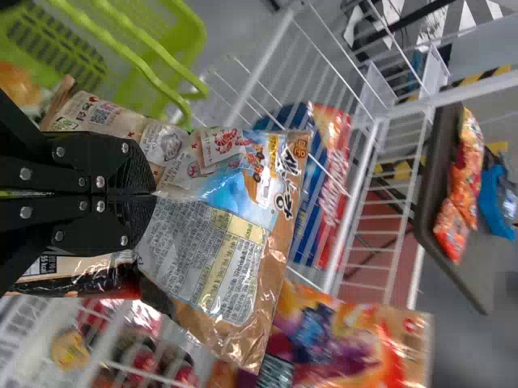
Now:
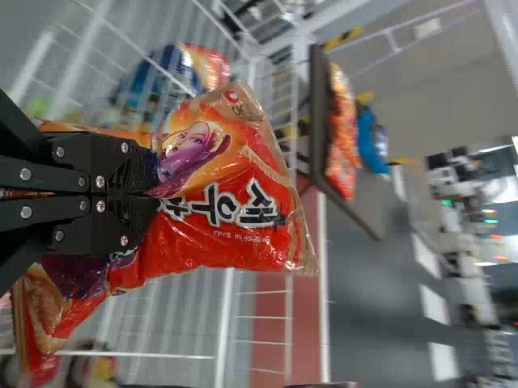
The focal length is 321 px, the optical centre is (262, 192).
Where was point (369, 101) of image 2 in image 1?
[502, 153]
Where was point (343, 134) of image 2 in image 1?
[462, 189]
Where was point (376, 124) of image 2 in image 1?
[508, 180]
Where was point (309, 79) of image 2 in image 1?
[434, 124]
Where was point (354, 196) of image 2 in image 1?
[462, 259]
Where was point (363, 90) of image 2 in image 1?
[498, 138]
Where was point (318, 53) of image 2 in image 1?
hidden
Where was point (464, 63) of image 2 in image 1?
out of view
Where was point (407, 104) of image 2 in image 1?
out of view
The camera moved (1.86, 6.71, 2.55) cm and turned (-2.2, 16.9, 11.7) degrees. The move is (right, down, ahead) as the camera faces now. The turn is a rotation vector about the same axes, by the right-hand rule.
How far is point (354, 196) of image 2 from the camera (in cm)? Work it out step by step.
Match in image 1: (462, 259)
Lens distortion: small
Without the rotation = (462, 259) rotated by (2.2, -16.9, -11.7) degrees = (355, 211)
Parallax in y = 211 - 196 = 15 px
Pixels from centre = 211 - 192 = 19 px
Depth = (focal length × move down - pixels from centre × move ahead) / parallax = (321 × 6.71 - 19 × 2.55) / 15 = (2153.91 - 48.45) / 15 = 2105.46 / 15 = 140.4 cm
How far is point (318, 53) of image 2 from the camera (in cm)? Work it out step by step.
Match in image 1: hidden, so can't triangulate
Depth ≈ 145.3 cm
